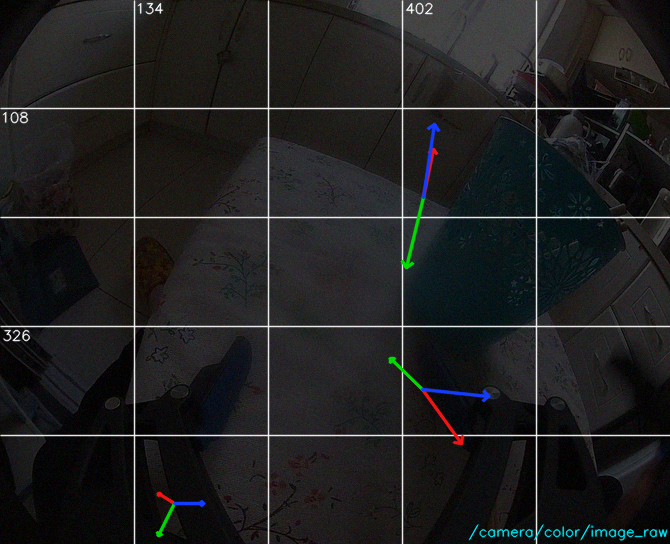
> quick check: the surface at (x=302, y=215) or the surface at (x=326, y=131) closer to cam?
The surface at (x=302, y=215).
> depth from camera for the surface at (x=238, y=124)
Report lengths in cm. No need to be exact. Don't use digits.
Ninety-two centimetres.
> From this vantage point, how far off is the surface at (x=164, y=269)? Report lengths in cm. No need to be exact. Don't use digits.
Forty-seven centimetres.
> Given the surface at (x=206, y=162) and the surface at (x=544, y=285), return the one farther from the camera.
The surface at (x=206, y=162).
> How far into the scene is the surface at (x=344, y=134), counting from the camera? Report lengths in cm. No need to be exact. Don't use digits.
Ninety-two centimetres.
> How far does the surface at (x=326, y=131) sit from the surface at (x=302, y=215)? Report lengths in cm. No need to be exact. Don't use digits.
Eighty-seven centimetres.
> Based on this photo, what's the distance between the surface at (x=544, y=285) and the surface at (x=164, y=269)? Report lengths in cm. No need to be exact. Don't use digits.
Sixty centimetres.
